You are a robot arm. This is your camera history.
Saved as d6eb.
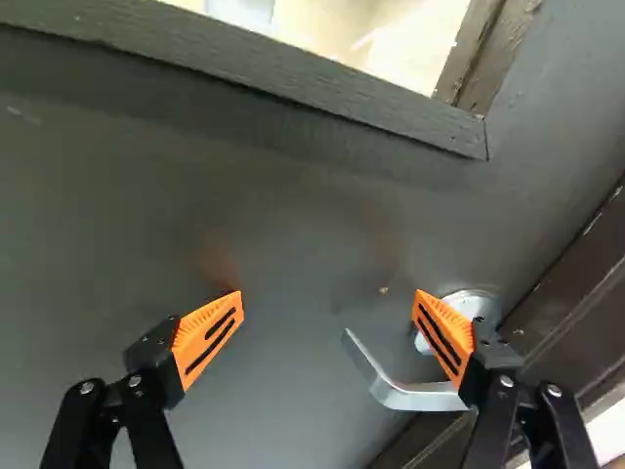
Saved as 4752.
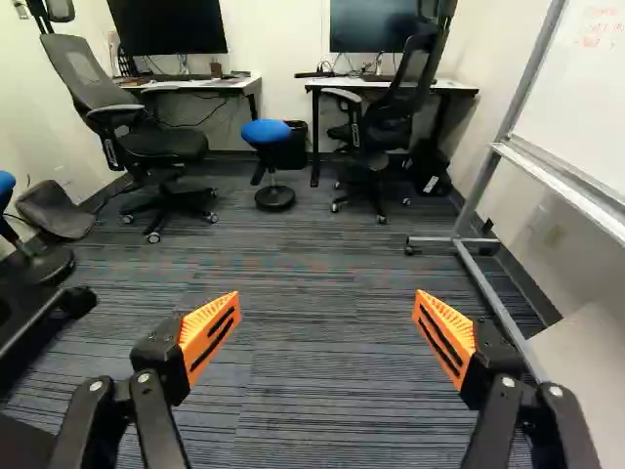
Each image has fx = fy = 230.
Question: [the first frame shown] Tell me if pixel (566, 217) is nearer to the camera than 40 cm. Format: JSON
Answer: {"value": true}

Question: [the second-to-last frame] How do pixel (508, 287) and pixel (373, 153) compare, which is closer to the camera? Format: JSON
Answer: {"value": "pixel (373, 153)"}

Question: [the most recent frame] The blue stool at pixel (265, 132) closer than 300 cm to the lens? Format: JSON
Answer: {"value": true}

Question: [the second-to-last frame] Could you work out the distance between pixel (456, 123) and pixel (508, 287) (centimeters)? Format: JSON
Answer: {"value_cm": 17.4}

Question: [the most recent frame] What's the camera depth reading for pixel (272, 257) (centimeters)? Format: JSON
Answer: {"value_cm": 145.5}

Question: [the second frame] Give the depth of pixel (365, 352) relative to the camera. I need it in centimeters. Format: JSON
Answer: {"value_cm": 101.0}

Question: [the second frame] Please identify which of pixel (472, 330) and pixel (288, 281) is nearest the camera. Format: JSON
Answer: {"value": "pixel (472, 330)"}

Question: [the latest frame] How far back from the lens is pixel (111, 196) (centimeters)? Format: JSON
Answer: {"value_cm": 195.8}

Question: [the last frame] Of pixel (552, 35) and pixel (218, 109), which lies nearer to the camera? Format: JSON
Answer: {"value": "pixel (552, 35)"}

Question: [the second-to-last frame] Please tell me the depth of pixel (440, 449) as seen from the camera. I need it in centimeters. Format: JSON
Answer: {"value_cm": 29.9}

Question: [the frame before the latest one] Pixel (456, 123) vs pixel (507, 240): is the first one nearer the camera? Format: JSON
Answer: {"value": true}

